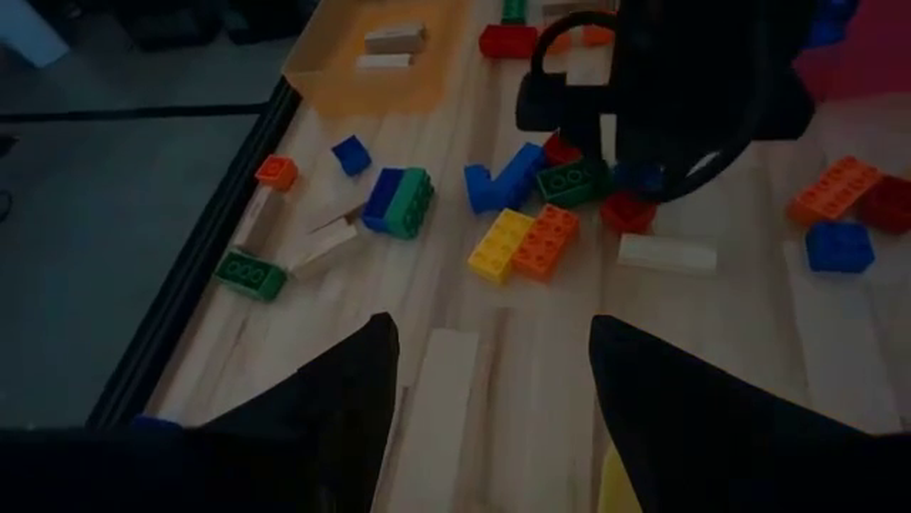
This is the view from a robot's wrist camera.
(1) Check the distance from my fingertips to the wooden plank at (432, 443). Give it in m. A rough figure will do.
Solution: 0.26 m
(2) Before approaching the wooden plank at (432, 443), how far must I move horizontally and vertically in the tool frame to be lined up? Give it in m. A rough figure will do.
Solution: left 0.03 m and down 0.19 m
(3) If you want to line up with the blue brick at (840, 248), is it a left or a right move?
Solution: right
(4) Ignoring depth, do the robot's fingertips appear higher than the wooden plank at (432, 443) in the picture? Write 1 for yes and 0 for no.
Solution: 1
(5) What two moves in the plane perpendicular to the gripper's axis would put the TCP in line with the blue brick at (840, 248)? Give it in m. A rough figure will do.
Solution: right 0.27 m and down 0.05 m
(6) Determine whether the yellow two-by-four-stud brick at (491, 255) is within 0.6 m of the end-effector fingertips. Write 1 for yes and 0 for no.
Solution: 1
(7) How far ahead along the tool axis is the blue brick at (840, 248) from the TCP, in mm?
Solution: 221 mm
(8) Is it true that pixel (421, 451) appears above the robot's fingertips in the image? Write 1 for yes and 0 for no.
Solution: 0
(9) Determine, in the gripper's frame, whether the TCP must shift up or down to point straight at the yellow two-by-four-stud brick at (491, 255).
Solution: down
